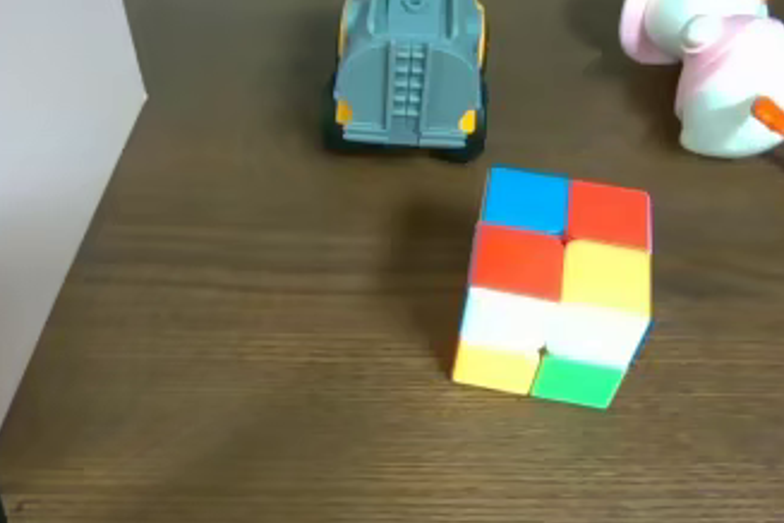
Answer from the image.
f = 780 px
Question: Scrolling through this picture from its upper end, which of the coloured cube at [557, 286] or the grey toy truck do you come across first?
Answer: The grey toy truck

Question: Scanning the photo bottom row first and moving up, which gets encountered earlier, the grey toy truck or the coloured cube at [557, 286]?
Answer: The coloured cube

Question: If this photo were flipped left-to-right, would the grey toy truck appear to the left or right of the coloured cube at [557, 286]?
Answer: Right

Question: Which side of the grey toy truck, left or right, should a spoon go if it must sit between the grey toy truck and the coloured cube at [557, 286] in the picture?
Answer: Right

